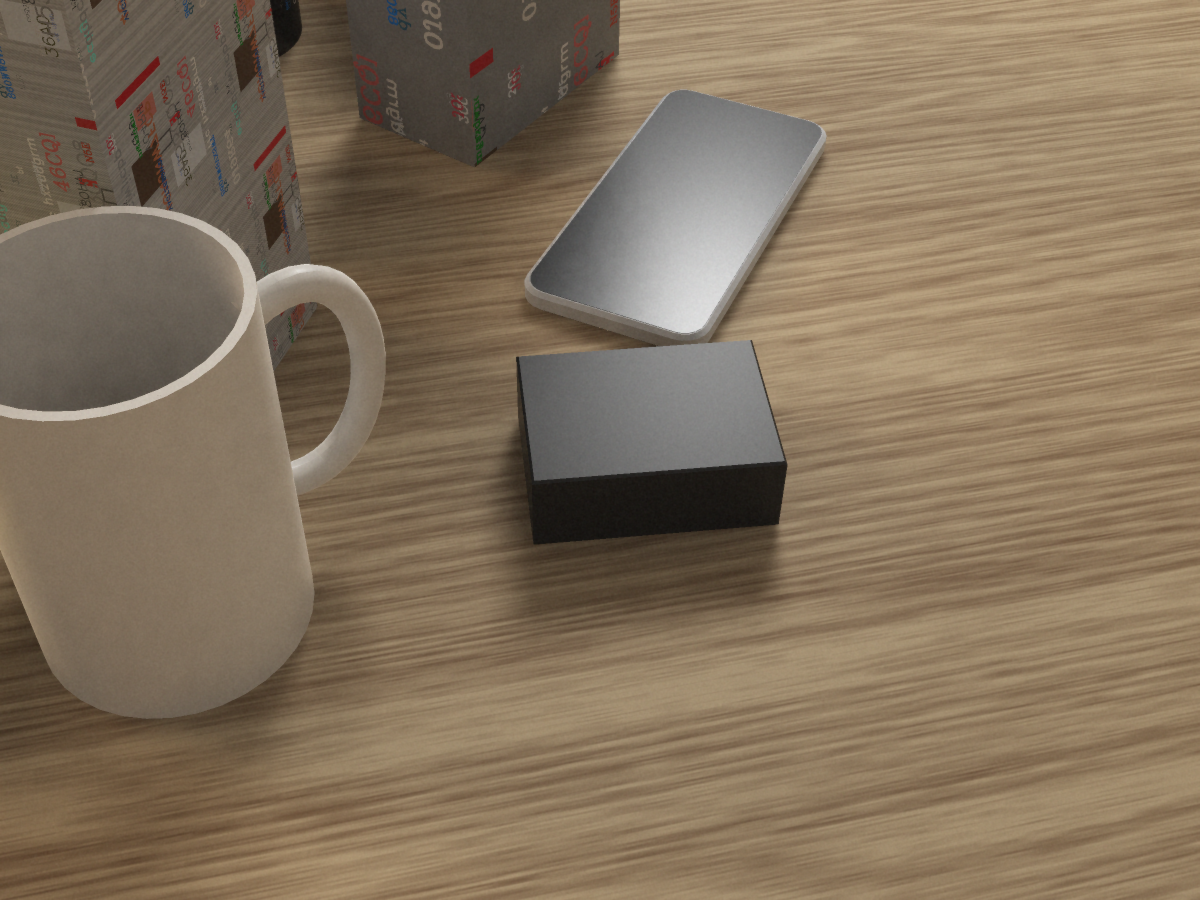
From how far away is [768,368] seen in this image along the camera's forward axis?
0.514 metres

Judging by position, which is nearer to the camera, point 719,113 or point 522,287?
point 522,287

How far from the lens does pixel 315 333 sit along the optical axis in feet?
1.715

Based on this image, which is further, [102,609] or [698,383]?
[698,383]

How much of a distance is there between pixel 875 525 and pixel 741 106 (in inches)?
8.58

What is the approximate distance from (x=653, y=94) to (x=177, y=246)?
29.1 cm

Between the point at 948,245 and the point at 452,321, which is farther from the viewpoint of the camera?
the point at 948,245

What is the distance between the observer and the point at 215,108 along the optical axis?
430 millimetres

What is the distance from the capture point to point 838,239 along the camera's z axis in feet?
1.849

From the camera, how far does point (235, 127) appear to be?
1.455ft

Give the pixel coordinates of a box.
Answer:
(648, 442)

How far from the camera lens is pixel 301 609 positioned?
427 millimetres

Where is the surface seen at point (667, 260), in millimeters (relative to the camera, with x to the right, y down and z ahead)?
(24, -67, 540)

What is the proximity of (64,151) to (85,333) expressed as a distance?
5.0 cm

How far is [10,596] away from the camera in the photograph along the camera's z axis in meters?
0.441

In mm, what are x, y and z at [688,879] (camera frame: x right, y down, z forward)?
(22, 108, 382)

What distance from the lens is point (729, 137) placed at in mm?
594

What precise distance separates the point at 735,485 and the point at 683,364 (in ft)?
0.153
